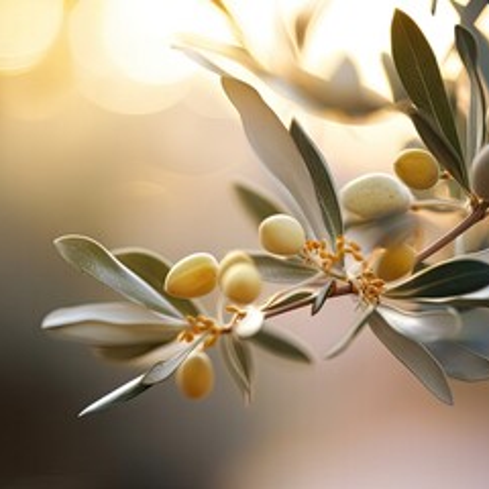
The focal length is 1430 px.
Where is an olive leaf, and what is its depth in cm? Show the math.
Position in the image: (424, 84)
Edge pixels: (396, 11), (465, 186)
Size in pixels = sqrt((465 - 396)**2 + (186 - 11)**2) = 188 px
Real size ~ 5.4 cm
Depth = focal length * real size / size in pixels = 1430 * 5.4 / 188 = 41.1 cm
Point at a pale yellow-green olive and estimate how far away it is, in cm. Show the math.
Position in the image: (375, 196)
Edge pixels: (343, 196), (408, 196)
Size in pixels = 408 - 343 = 65 px
Real size ~ 1.9 cm
Depth = focal length * real size / size in pixels = 1430 * 1.9 / 65 = 41.8 cm
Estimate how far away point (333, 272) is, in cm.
42.8
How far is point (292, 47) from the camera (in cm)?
54.3
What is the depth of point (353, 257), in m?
0.438
